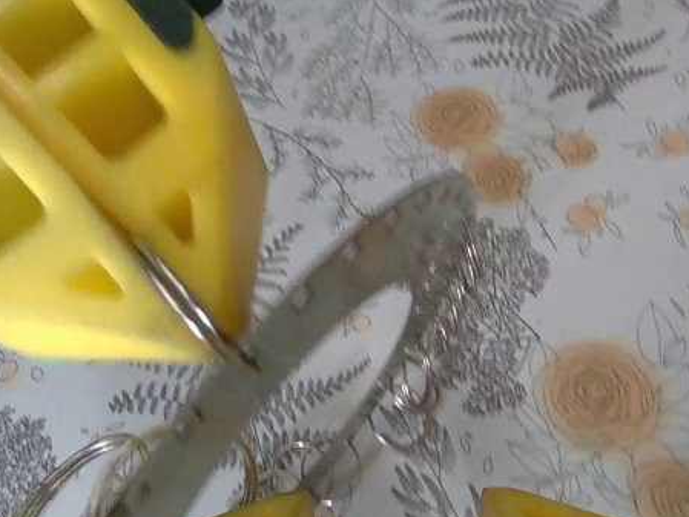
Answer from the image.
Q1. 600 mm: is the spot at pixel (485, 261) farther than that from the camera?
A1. no

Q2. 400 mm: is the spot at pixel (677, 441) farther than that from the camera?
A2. no

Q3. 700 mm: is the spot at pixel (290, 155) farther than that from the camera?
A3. no

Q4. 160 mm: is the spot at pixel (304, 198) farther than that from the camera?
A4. yes

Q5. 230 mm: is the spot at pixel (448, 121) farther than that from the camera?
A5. yes

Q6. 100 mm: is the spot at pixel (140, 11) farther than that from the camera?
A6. no

